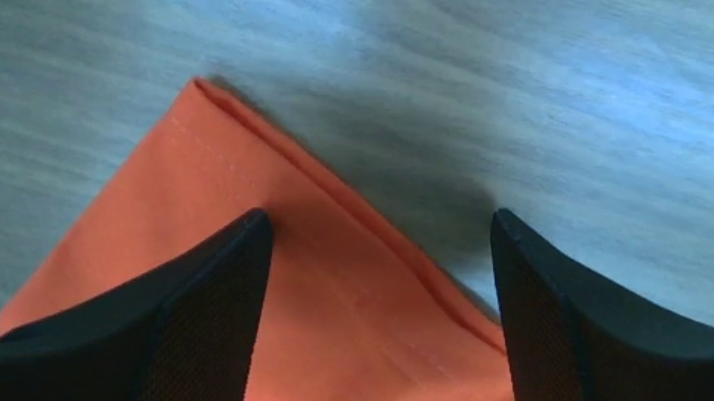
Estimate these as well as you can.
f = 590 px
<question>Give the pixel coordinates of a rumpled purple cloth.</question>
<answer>The camera can't see the rumpled purple cloth from here.</answer>
